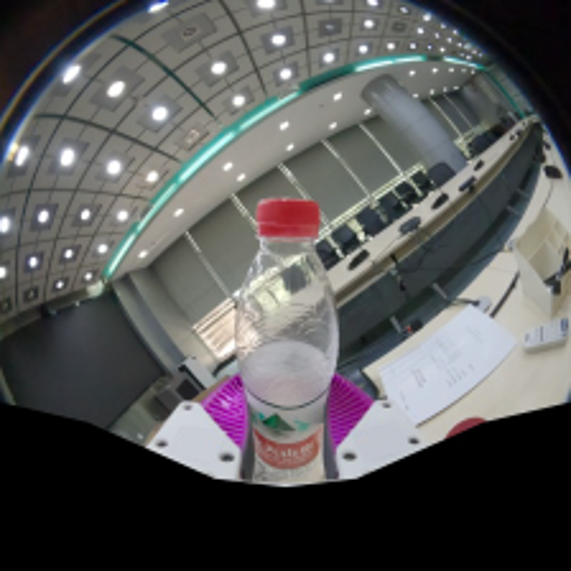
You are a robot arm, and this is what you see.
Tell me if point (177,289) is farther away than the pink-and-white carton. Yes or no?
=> No pink-and-white carton in view, so I can't say.
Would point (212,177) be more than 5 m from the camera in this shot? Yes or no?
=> No.
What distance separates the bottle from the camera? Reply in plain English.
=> Roughly 0.09 m from the viewpoint.
